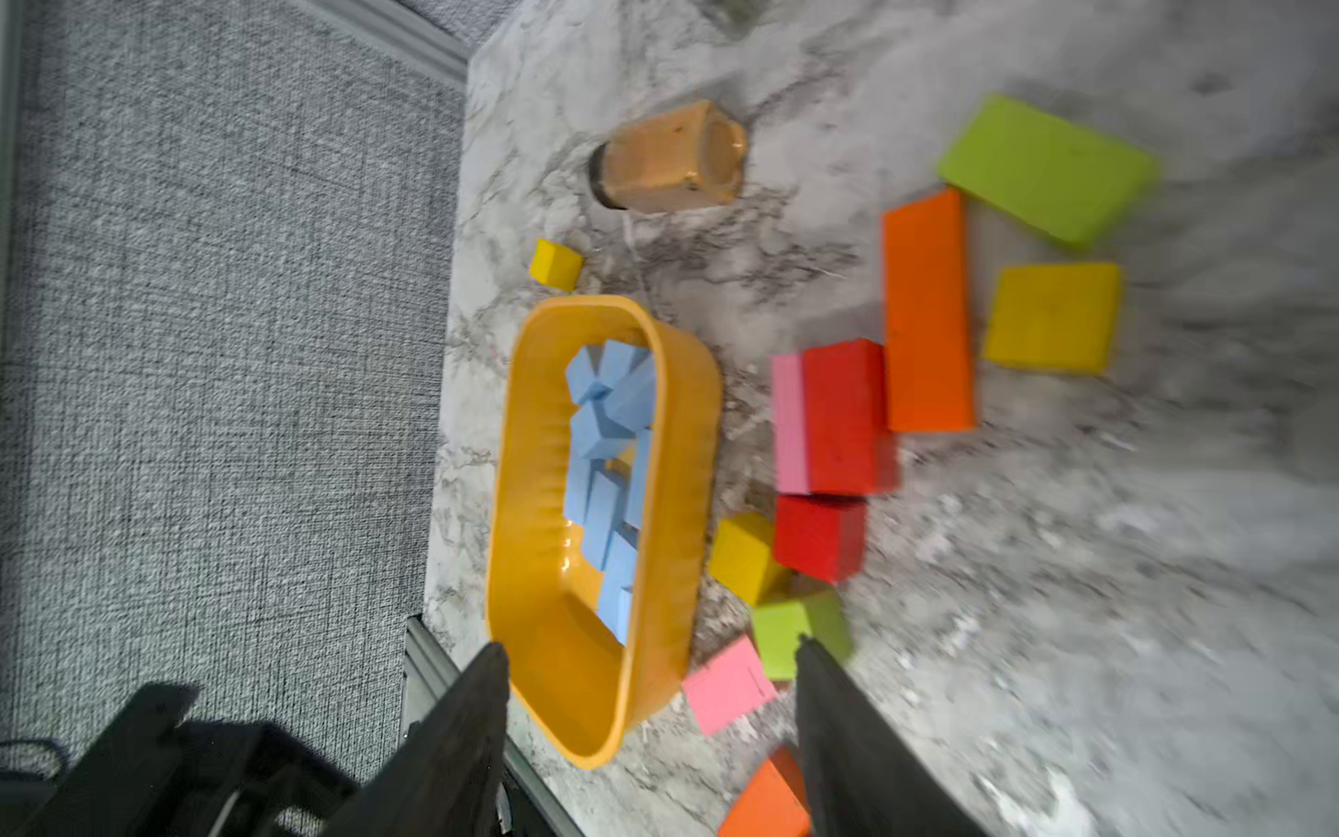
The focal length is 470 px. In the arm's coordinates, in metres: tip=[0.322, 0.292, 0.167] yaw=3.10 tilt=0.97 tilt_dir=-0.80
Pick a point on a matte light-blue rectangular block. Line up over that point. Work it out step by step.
Matte light-blue rectangular block: at (607, 507)
Spot straight below the gripper: (920, 571)
Offset right in the image ≈ -0.194 m
Offset up in the image ≈ 0.017 m
Image right, in the arm's axes = (cos(yaw), sin(yaw)) = (cos(3.10), sin(3.10)) = (-0.999, 0.042)
Image up, in the arm's axes = (-sin(yaw), cos(yaw)) = (-0.042, -0.999)
Move = offset right * image right + offset up * image up = -0.194 * (-0.999, 0.042) + 0.017 * (-0.042, -0.999) = (0.193, -0.025) m
Target = tip + move = (0.322, 0.292) + (0.193, -0.025) = (0.515, 0.267) m
Distance to move = sqrt(0.193^2 + (-0.025)^2) = 0.195 m
Lined up already (within 0.02 m)? 0.195 >= 0.02, so no
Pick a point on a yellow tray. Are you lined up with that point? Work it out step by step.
Yellow tray: at (588, 684)
Spot straight below the gripper: (920, 571)
Offset right in the image ≈ -0.201 m
Offset up in the image ≈ -0.092 m
Image right, in the arm's axes = (cos(yaw), sin(yaw)) = (cos(3.10), sin(3.10)) = (-0.999, 0.042)
Image up, in the arm's axes = (-sin(yaw), cos(yaw)) = (-0.042, -0.999)
Move = offset right * image right + offset up * image up = -0.201 * (-0.999, 0.042) + (-0.092) * (-0.042, -0.999) = (0.205, 0.083) m
Target = tip + move = (0.322, 0.292) + (0.205, 0.083) = (0.527, 0.375) m
Distance to move = sqrt(0.205^2 + 0.083^2) = 0.221 m
Lined up (within 0.02 m)? 0.221 >= 0.02, so no
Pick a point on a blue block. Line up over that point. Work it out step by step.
Blue block: at (583, 367)
Spot straight below the gripper: (920, 571)
Offset right in the image ≈ -0.202 m
Offset up in the image ≈ 0.109 m
Image right, in the arm's axes = (cos(yaw), sin(yaw)) = (cos(3.10), sin(3.10)) = (-0.999, 0.042)
Image up, in the arm's axes = (-sin(yaw), cos(yaw)) = (-0.042, -0.999)
Move = offset right * image right + offset up * image up = -0.202 * (-0.999, 0.042) + 0.109 * (-0.042, -0.999) = (0.197, -0.117) m
Target = tip + move = (0.322, 0.292) + (0.197, -0.117) = (0.519, 0.175) m
Distance to move = sqrt(0.197^2 + (-0.117)^2) = 0.229 m
Lined up already (within 0.02 m)? 0.229 >= 0.02, so no
